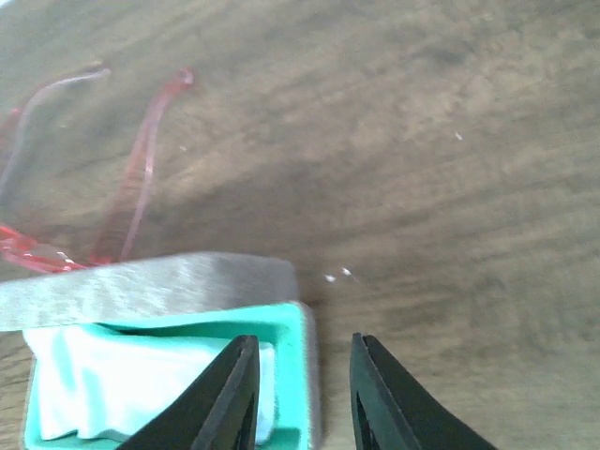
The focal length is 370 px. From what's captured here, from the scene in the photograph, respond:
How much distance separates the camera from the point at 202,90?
24.2 centimetres

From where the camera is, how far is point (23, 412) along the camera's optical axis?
0.22 meters

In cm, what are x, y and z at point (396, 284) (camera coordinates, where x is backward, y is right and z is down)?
(-16.1, 4.3, 2.6)

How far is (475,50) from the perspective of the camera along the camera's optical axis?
179 millimetres

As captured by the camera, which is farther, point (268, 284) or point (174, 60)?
point (174, 60)

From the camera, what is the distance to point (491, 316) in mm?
144

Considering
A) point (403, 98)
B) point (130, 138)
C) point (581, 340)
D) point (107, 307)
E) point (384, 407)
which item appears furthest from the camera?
point (130, 138)

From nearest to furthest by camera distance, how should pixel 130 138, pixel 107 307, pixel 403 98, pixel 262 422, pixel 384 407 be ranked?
pixel 384 407, pixel 107 307, pixel 262 422, pixel 403 98, pixel 130 138

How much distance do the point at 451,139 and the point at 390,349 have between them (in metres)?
0.10

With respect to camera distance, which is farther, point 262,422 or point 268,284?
point 262,422

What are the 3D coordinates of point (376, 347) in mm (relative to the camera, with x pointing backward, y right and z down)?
(-84, 18, 28)

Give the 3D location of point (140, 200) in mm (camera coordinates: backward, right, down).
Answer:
(-232, -101, -16)

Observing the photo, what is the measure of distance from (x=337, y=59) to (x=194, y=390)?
19.4cm

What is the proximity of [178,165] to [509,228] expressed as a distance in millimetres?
185

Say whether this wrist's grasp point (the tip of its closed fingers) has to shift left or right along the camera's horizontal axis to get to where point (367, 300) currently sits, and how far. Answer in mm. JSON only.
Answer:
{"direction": "right", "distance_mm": 29}

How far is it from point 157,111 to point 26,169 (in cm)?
12.9

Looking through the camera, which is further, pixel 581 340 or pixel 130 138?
pixel 130 138

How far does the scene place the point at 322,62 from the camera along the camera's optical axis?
0.21 m

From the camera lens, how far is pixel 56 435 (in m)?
0.19

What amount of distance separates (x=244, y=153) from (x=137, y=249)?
0.09m

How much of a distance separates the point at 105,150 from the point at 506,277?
0.26m

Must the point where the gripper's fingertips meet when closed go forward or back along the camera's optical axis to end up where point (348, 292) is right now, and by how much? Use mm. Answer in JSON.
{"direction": "forward", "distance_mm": 72}

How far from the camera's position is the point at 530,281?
14.2 centimetres

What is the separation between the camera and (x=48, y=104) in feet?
1.00

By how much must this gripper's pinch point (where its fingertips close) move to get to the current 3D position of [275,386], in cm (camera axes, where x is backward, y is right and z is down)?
(-7.0, -1.2, 3.9)

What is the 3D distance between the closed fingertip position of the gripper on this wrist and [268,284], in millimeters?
33

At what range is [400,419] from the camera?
0.06m
